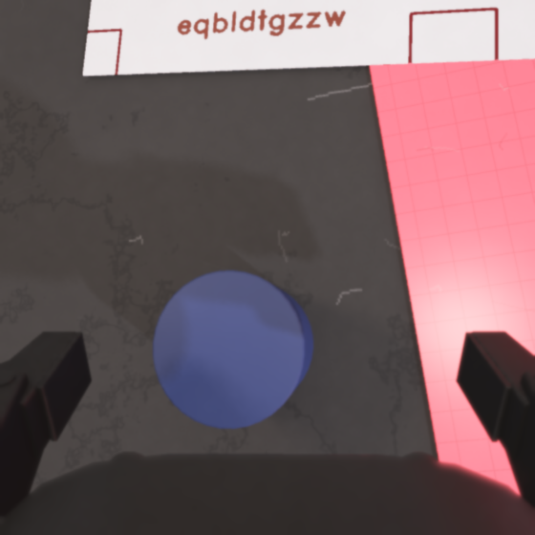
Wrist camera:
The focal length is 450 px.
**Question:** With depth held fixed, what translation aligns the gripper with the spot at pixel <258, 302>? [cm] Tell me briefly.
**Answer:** 0.4 cm left and 0.4 cm up should do it.

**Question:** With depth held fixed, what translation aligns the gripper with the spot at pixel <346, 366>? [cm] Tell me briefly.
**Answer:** 2.6 cm right and 3.1 cm down should do it.

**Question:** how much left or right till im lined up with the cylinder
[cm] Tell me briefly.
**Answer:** I'd say 1.2 cm left.

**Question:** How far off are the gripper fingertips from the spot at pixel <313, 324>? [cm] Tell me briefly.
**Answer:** The fingertips are 5.4 cm from the spot at pixel <313, 324>.

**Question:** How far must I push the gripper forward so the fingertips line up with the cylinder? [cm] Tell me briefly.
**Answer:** 1.4 cm along the approach axis.

